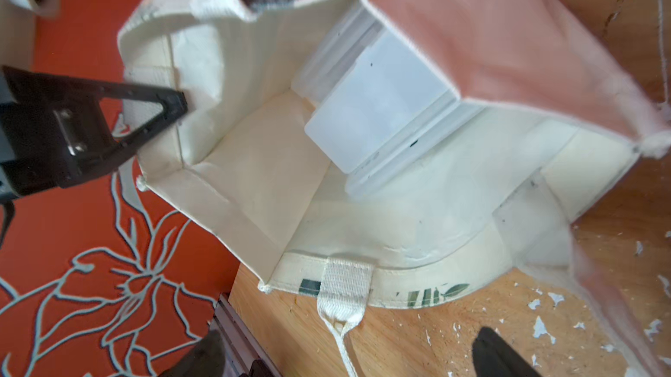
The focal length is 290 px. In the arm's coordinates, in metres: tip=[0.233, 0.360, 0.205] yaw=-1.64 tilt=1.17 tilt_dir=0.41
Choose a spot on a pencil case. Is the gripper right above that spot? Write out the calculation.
Pencil case: at (379, 105)
Going straight down, the gripper lands at: (546, 347)
Offset right in the image ~ -0.046 m
Offset up in the image ~ 0.169 m
Image right, in the arm's axes = (cos(yaw), sin(yaw)) = (cos(-1.64), sin(-1.64)) = (-0.069, -0.998)
Image up, in the arm's axes = (-sin(yaw), cos(yaw)) = (0.998, -0.069)
Move = offset right * image right + offset up * image up = -0.046 * (-0.069, -0.998) + 0.169 * (0.998, -0.069) = (0.172, 0.034) m
Target = tip + move = (0.233, 0.360) + (0.172, 0.034) = (0.405, 0.394) m
Length of the move = sqrt(0.172**2 + 0.034**2) = 0.175 m
Lined up (within 0.02 m)? 0.175 >= 0.02, so no
